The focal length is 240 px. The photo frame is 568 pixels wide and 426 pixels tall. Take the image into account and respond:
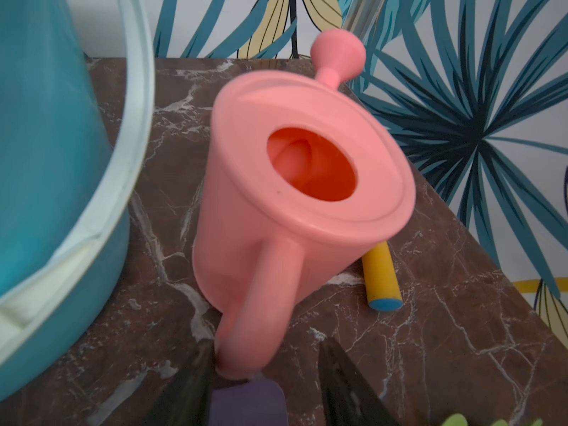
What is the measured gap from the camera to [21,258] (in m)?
0.066

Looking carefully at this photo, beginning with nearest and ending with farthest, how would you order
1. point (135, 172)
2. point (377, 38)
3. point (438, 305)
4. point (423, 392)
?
point (135, 172)
point (423, 392)
point (438, 305)
point (377, 38)

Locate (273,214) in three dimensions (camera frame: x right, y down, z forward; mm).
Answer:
(-4, 1, 80)

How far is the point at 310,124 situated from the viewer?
0.112 meters

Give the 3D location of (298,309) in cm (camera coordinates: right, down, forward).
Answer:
(1.0, 7.1, 19.1)

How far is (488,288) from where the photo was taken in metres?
0.259

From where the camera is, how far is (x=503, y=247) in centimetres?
33.2

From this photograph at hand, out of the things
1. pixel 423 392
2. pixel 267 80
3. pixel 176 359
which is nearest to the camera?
pixel 267 80

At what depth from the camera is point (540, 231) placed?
29.8cm

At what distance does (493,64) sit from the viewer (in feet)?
0.980

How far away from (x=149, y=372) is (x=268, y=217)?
0.445ft

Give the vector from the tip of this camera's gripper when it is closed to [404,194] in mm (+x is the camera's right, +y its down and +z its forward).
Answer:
(59, -58, 13)

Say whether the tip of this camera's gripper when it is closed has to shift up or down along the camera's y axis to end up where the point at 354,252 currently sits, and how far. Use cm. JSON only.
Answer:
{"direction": "up", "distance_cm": 3.6}

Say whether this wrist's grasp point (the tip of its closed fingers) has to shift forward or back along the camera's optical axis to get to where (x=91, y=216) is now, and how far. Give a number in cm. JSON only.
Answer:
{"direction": "back", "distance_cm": 2.1}

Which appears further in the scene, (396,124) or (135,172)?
(396,124)

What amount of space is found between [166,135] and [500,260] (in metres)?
0.443

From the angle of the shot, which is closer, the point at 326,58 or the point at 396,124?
the point at 326,58

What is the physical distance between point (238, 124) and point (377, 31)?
448 millimetres

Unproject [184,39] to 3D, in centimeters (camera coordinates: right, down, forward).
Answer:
(-14.6, -23.7, 33.4)

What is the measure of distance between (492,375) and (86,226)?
11.73 inches

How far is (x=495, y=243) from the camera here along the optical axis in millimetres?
340

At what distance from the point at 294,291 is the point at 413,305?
186 mm

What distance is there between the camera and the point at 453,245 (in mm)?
276

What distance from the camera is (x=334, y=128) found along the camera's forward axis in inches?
4.59

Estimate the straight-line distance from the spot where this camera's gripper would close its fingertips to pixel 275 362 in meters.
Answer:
0.086

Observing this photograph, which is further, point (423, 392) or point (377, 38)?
point (377, 38)

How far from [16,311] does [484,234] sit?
0.451 metres
